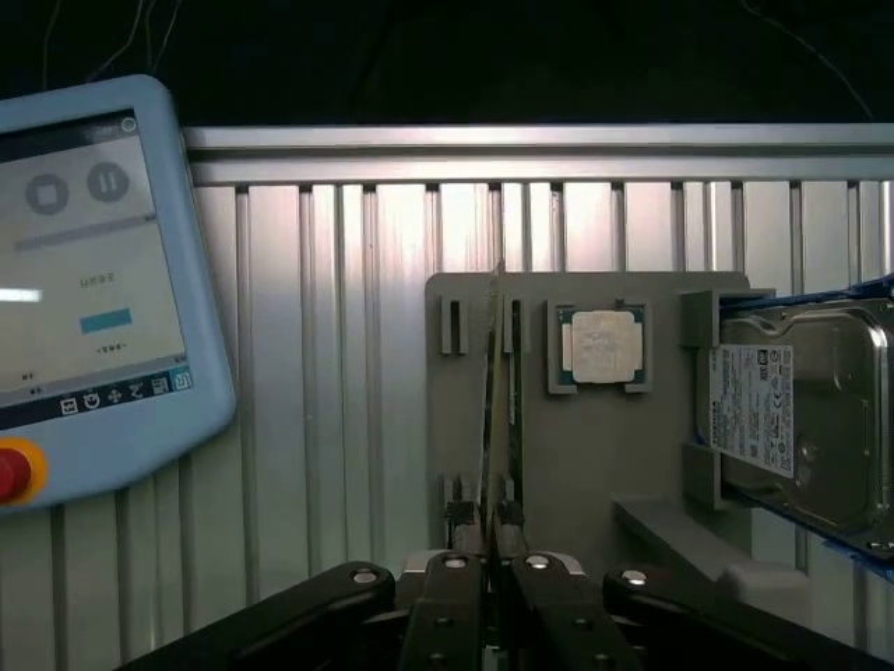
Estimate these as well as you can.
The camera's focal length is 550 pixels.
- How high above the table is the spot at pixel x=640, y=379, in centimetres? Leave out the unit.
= 1.9
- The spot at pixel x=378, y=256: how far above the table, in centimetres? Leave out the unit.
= 0.0
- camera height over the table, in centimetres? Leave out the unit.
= 35.0
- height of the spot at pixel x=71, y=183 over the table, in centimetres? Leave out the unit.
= 2.8
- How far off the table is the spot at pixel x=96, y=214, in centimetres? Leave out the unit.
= 2.9
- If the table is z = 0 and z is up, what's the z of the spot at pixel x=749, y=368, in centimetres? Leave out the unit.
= 7.3
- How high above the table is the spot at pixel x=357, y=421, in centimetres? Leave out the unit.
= 0.0
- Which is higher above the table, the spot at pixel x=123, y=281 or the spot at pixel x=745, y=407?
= spot at pixel x=745, y=407
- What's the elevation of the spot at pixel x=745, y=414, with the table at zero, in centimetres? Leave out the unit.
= 6.8
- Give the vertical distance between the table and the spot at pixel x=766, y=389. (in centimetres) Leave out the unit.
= 8.7
